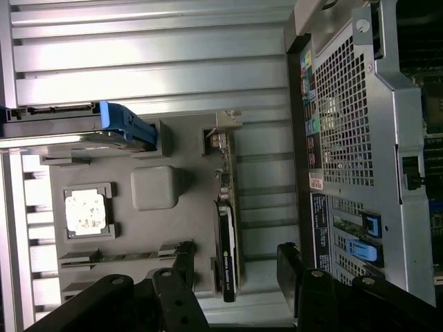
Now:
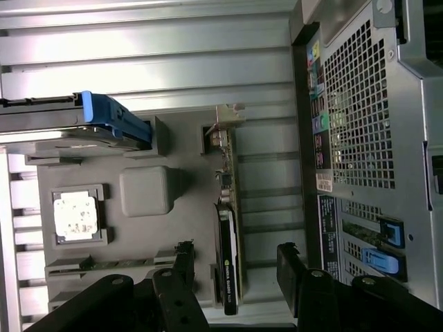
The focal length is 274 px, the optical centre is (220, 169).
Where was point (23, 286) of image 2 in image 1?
[36, 277]
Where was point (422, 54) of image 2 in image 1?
[395, 68]
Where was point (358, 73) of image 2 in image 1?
[344, 82]
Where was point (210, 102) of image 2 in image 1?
[210, 106]
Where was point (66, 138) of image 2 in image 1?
[83, 141]
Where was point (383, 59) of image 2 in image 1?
[363, 71]
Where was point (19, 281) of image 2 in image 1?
[32, 273]
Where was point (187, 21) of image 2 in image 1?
[189, 30]
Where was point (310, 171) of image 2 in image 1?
[303, 171]
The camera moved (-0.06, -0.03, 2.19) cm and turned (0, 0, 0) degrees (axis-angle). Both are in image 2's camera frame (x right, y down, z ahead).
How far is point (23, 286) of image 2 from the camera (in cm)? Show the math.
Match in image 1: (36, 277)
Lens distortion: small
Without the rotation = (36, 277) rotated by (0, 0, 0) degrees = (36, 277)
Disparity in x = 36 - 23 = 13 px
Pixels from centre = 36 - 220 = -184 px
Depth = (focal length · move right - pixels from centre · move ahead) / disparity = (274 · (-0.06) - (-184) · 2.19) / 13 = (-16.44 - (-402.96)) / 13 = 386.52 / 13 = 29.7 cm
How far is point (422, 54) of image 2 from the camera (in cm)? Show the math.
Match in image 1: (395, 68)
Lens distortion: small
Without the rotation = (395, 68) rotated by (0, 0, 0) degrees = (395, 68)
Disparity in x = 395 - 422 = -27 px
Pixels from centre = 395 - 220 = 175 px
Depth = (focal length · move right - pixels from centre · move ahead) / disparity = (274 · (-0.06) - 175 · 2.19) / (-27) = (-16.44 - 383.25) / (-27) = -399.69 / (-27) = 14.8 cm
